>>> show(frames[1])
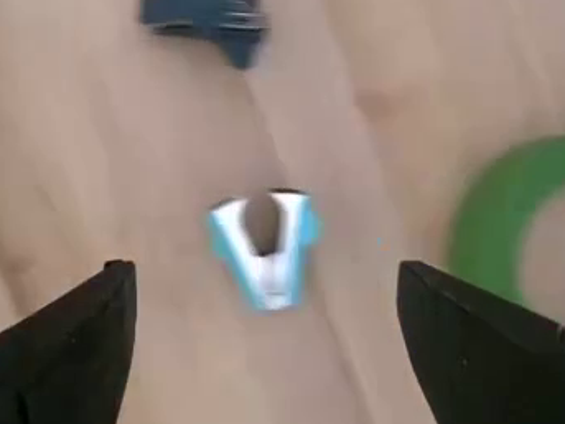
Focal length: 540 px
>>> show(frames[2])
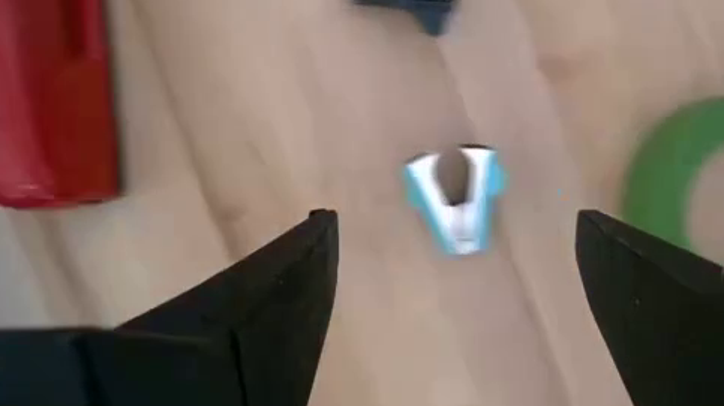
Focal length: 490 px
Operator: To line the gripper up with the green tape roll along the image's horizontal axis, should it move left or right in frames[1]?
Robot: right
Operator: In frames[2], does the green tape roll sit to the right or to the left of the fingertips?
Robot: right
